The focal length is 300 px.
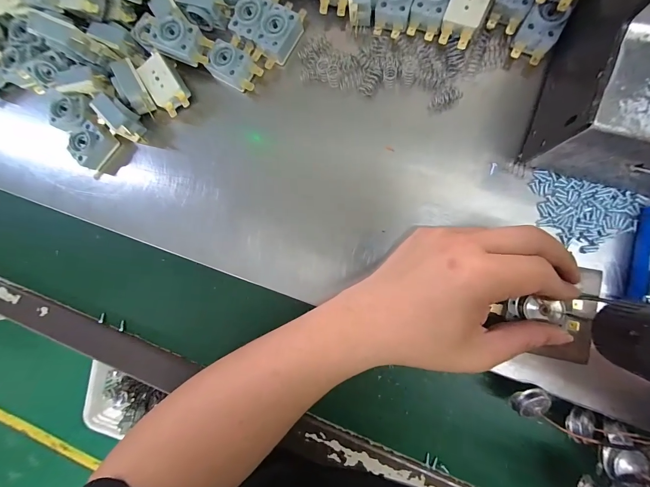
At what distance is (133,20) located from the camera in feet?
0.91

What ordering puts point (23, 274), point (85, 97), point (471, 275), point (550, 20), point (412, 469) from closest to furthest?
point (471, 275)
point (550, 20)
point (412, 469)
point (85, 97)
point (23, 274)

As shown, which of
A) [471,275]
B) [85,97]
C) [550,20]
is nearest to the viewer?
[471,275]

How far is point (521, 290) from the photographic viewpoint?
0.16m

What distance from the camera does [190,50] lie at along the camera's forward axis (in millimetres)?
250

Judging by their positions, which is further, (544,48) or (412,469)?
(412,469)

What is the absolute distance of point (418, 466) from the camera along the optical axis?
0.26 m

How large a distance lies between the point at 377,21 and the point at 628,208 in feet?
0.78

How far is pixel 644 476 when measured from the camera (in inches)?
7.74

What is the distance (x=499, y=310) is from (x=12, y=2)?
0.50 meters

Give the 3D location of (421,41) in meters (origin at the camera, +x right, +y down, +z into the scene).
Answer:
(0.077, -0.162, 0.239)

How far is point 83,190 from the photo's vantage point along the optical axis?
0.970 feet

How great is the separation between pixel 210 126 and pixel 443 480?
0.39 metres

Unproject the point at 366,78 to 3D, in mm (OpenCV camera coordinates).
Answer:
(33, -133, 240)

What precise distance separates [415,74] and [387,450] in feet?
1.05

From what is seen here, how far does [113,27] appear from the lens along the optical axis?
267 millimetres

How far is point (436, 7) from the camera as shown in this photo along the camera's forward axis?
0.23 meters

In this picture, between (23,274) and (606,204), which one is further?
(23,274)

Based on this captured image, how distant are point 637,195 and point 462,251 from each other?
16.4 centimetres

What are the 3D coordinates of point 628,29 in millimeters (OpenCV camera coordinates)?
(154, -108, 151)

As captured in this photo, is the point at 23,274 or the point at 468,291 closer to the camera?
the point at 468,291

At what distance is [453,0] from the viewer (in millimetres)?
222

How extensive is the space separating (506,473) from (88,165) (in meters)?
0.46
